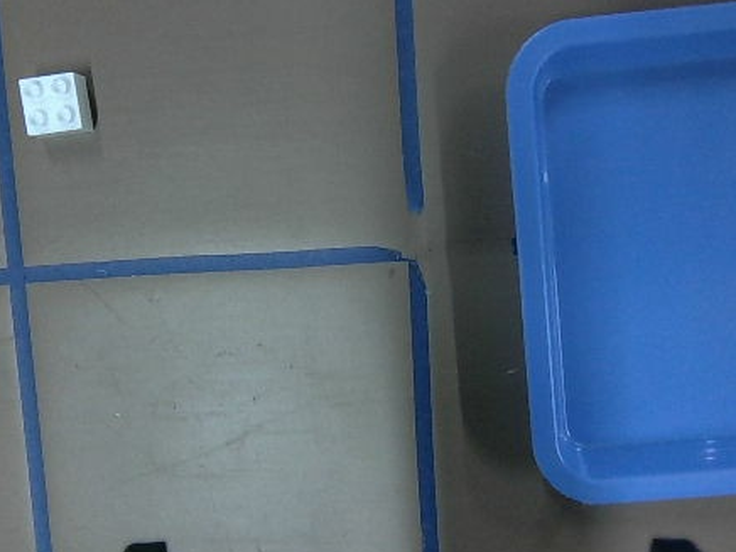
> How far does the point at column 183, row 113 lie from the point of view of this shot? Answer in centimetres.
45.5 centimetres.
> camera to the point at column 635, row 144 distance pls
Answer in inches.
17.7 inches.
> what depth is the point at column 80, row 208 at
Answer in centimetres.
46.3 centimetres.
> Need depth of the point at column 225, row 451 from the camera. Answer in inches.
18.8 inches.
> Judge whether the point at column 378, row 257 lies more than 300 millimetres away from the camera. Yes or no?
Yes.
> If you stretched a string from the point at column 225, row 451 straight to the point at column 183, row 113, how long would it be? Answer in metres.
0.205 metres.
